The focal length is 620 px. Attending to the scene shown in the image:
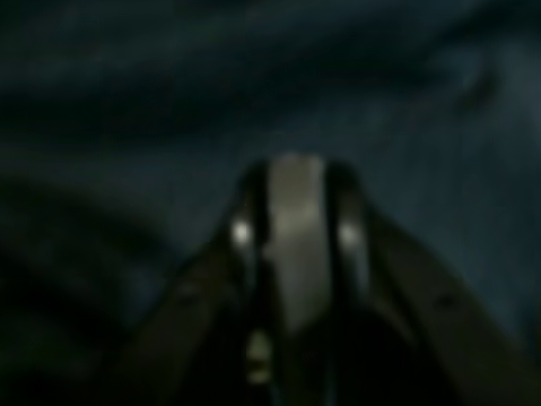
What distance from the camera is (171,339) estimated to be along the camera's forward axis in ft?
0.241

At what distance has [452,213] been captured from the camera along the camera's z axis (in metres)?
0.177

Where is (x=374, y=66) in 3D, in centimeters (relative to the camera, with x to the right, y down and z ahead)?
(3.1, -4.0, 18.4)

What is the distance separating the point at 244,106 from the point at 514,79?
83 millimetres

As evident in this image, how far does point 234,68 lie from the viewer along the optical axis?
17.6cm

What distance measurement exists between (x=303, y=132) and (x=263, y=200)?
0.275ft

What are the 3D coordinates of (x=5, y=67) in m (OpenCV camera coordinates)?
(-0.067, -0.034, 0.166)

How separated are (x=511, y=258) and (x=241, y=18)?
4.03 inches

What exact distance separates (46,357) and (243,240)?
8.8 cm

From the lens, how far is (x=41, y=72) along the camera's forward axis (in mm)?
167

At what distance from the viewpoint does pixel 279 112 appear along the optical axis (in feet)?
0.586

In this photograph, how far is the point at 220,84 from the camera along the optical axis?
0.576 ft

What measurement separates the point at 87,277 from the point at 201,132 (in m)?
0.049

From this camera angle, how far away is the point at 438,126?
0.597 ft

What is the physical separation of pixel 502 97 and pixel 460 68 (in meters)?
0.015

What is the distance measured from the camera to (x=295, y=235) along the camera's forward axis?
0.093 meters

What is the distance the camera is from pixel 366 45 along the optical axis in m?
0.184

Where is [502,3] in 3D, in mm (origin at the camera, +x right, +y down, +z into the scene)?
(72, -61, 191)
